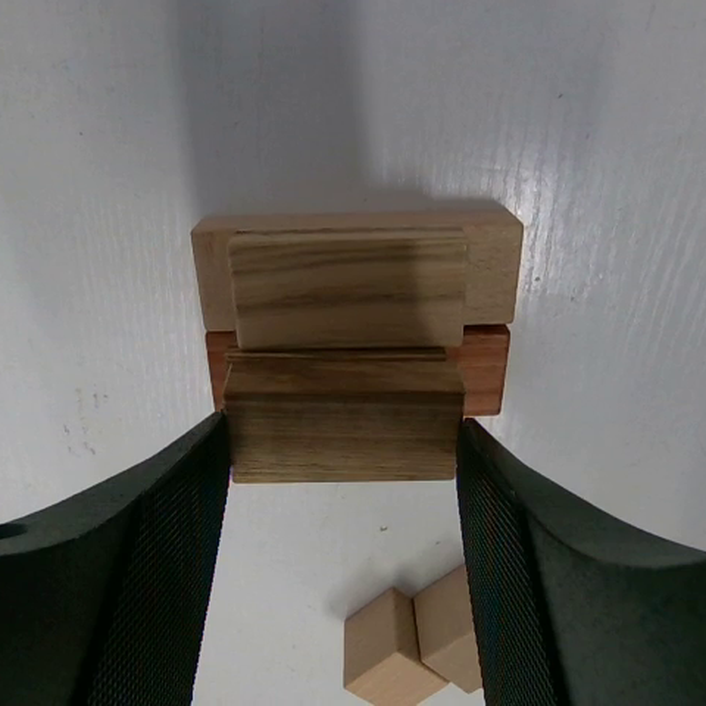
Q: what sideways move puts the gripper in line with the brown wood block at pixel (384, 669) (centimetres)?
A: right by 1.3 centimetres
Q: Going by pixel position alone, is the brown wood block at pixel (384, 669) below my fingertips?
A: yes
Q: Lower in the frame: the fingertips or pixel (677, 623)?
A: pixel (677, 623)
